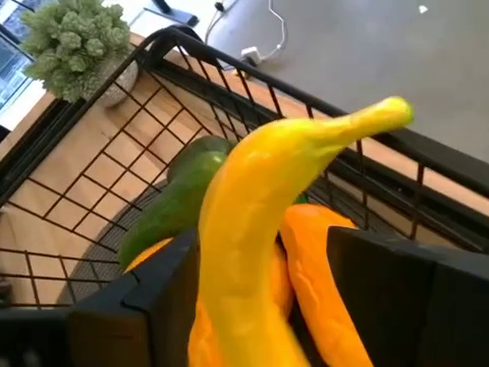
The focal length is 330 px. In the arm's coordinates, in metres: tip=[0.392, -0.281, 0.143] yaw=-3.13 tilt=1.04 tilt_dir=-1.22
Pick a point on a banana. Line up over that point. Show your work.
Banana: pixel (259, 205)
Where the gripper would land: (358, 322)
Offset right in the image ≈ -0.007 m
Offset up in the image ≈ 0.020 m
Image right, in the arm's axes = (cos(yaw), sin(yaw)) = (cos(-3.13), sin(-3.13)) = (-1.000, -0.012)
Image up, in the arm's axes = (-sin(yaw), cos(yaw)) = (0.012, -1.000)
Move = offset right · image right + offset up · image up = -0.007 · (-1.000, -0.012) + 0.020 · (0.012, -1.000) = (0.007, -0.020) m
Target = tip + move = (0.392, -0.281) + (0.007, -0.020) = (0.399, -0.301) m
Distance to move = √(0.007² + (-0.020)²) = 0.021 m
Lined up to begin with (within 0.02 m)? 0.021 ≥ 0.02, so no
